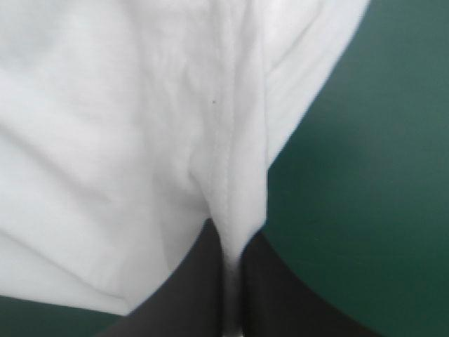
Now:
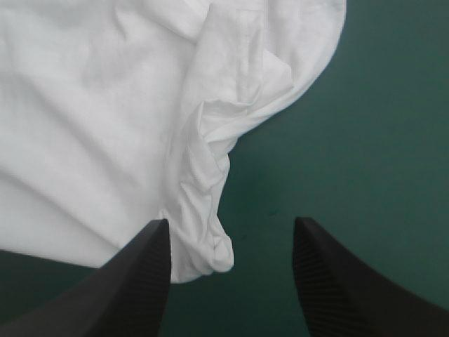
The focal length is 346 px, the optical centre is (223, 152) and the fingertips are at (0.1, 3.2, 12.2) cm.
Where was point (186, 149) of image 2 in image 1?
[169, 140]
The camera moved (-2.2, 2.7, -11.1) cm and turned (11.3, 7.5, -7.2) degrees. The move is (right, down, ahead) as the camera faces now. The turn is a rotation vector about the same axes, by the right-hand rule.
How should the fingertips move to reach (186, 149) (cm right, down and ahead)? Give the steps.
Match in image 1: (169, 140)
Lens distortion: small
Without the rotation = (169, 140) rotated by (-11.3, -7.5, 7.2) degrees = (118, 199)
Shift in x = 118 − 186 = -68 px
Pixels from centre = 118 − 223 = -105 px
Depth = (focal length × move right − pixels from centre × move ahead) ÷ shift = (346 × (-2.2) − (-105) × (-11.1)) ÷ (-68) = (-761.2 − 1165.5) ÷ (-68) = -1926.7 ÷ (-68) = 28.3 cm
Right of the camera = (x − centre x) × depth ÷ focal length = (186 − 223) × 28.3 ÷ 346 = -3.0 cm
Down from the camera = (y − centre y) × depth ÷ focal length = (149 − 152) × 28.3 ÷ 346 = -0.2 cm
From the fingertips = (right, down, depth) − fingertips = (-3.0, -0.2, 28.3) − (0.1, 3.2, 12.2) = (-3.1, -3.4, 16.1) cm
Between the fingers? no
